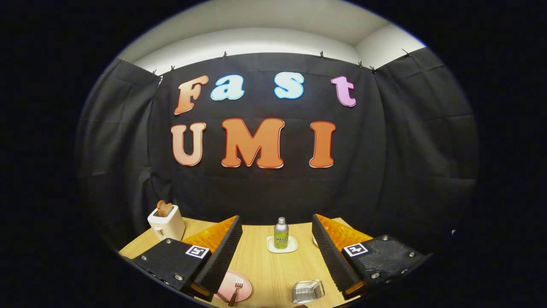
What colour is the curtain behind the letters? Black
How far into the scene is the spot at (257, 203), counting from the camera? roughly 81.5 centimetres
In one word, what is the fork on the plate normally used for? Eating
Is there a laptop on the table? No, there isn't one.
Distance of the bottle near (280, 233) from the lens? roughly 46.2 centimetres
